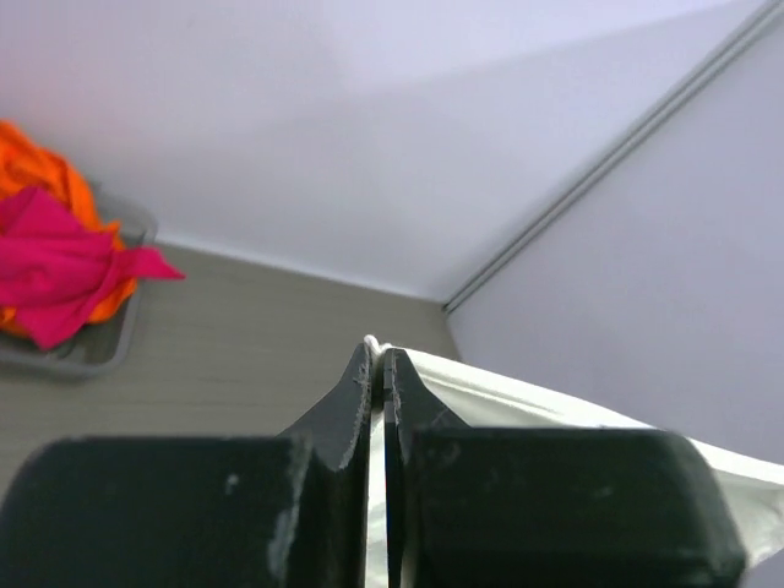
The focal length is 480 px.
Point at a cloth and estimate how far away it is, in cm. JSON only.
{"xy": [61, 268], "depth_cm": 60.0}
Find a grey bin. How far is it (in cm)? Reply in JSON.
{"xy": [96, 348], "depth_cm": 66.2}
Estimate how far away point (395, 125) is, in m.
0.820
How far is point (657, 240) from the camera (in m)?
0.924
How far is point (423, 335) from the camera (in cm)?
114.7
